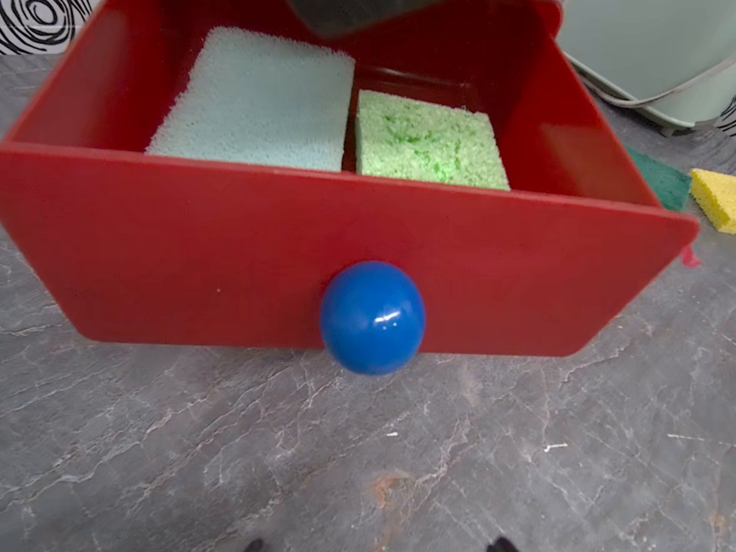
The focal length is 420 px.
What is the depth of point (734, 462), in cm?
24.8
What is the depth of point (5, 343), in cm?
20.8
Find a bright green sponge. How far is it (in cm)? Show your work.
Location: (432, 143)
Edge pixels: (357, 132), (496, 147)
Apparent size = √((496 - 357)² + (147 - 132)²) = 140 px
Physical size ≈ 6.8 cm
Depth = focal length × physical size / apparent size = 420 × 6.8 / 140 = 20.4 cm
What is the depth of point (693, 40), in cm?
44.3
